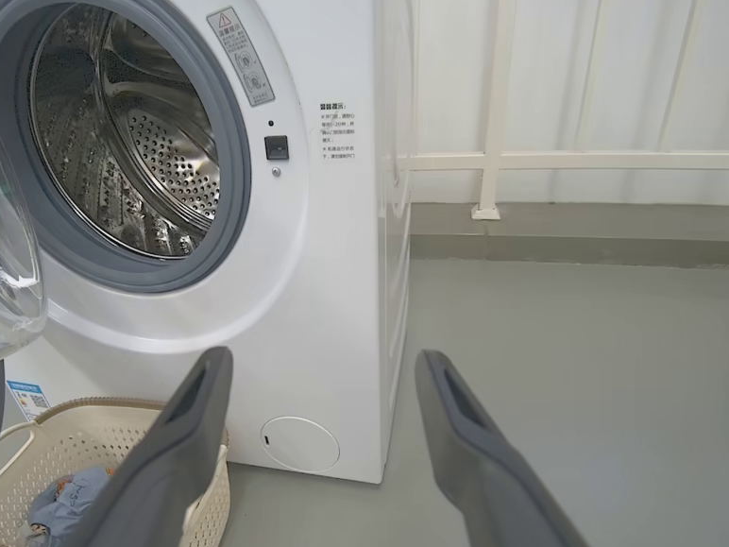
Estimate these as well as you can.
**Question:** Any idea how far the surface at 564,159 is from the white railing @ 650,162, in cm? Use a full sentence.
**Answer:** The distance of the surface at 564,159 from the white railing @ 650,162 is about 18.8 cm.

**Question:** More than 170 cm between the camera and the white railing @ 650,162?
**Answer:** no

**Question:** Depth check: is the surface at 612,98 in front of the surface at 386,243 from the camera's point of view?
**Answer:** no

